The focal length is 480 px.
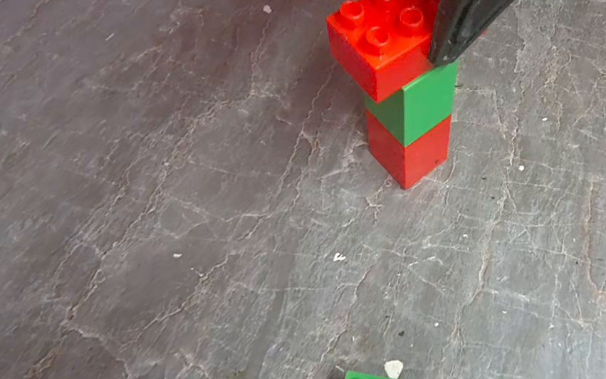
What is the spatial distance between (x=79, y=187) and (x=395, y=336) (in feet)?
0.609

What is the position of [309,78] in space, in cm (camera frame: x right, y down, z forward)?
(0.7, -6.5, 31.3)

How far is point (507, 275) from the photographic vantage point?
226mm

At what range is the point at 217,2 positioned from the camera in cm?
35.9

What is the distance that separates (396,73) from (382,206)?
91mm

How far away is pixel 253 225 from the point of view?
0.269 metres

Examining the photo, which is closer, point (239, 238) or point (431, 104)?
point (431, 104)

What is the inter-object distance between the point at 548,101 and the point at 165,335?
24.2cm

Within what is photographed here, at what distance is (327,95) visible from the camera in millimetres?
303

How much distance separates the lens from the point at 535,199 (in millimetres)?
243

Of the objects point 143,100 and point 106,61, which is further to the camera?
point 106,61

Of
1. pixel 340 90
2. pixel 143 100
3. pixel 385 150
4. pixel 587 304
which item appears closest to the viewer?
pixel 587 304

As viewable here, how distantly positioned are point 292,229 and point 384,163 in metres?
0.059

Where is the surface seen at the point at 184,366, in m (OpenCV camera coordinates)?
(-0.049, 0.075, 0.241)

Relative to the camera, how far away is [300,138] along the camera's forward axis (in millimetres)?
292

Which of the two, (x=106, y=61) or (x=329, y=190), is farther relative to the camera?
(x=106, y=61)

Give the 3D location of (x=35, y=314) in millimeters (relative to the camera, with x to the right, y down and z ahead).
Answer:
(-117, 54, 268)

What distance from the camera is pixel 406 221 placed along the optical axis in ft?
0.826

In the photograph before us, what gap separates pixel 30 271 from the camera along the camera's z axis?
0.281 m

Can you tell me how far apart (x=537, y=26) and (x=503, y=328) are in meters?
0.203

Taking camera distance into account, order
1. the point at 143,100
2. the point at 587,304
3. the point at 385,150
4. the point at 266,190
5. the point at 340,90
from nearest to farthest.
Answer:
the point at 587,304 < the point at 385,150 < the point at 266,190 < the point at 340,90 < the point at 143,100

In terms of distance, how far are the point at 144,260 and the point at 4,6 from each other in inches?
8.53

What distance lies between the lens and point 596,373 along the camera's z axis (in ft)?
0.639
